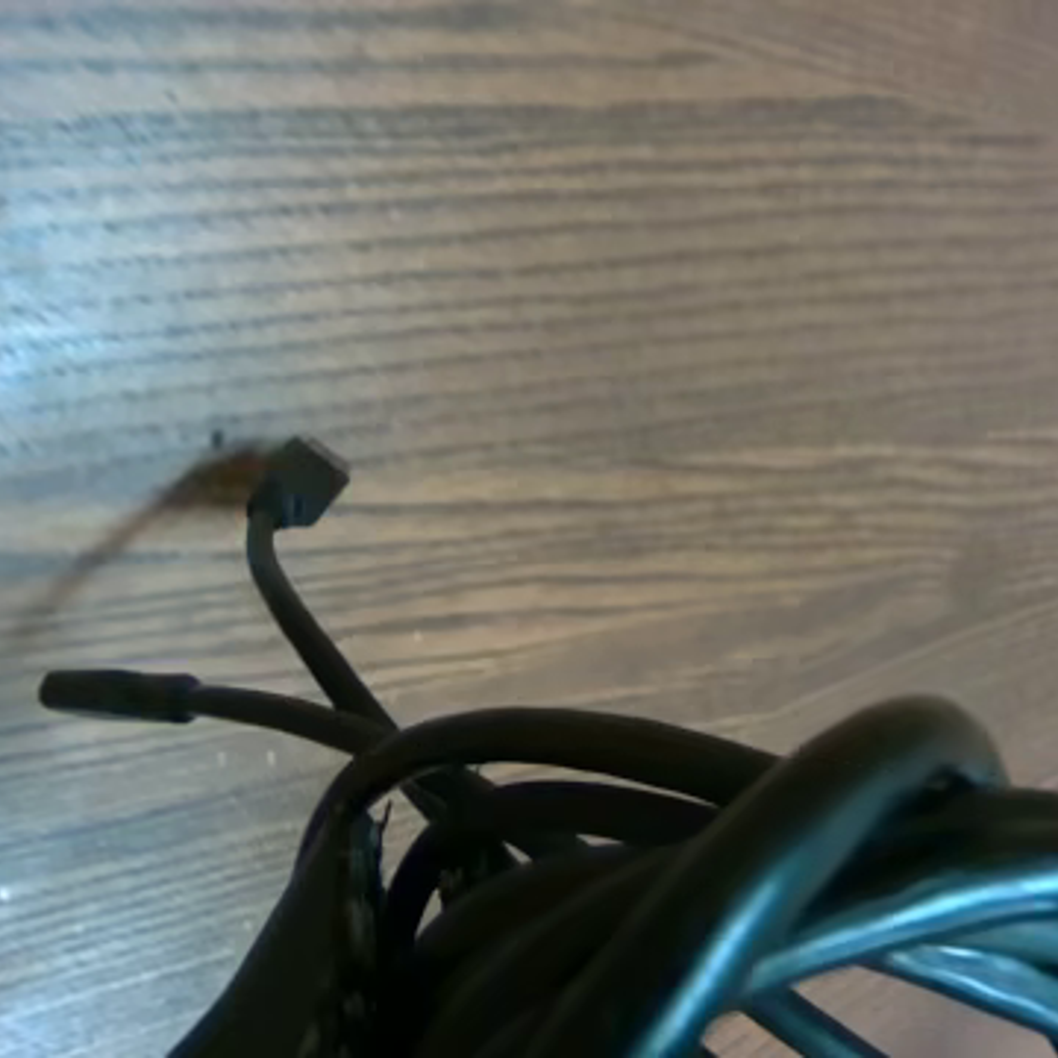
the small plug at pixel (x=310, y=474) broader than 3cm
Return a boolean.
False
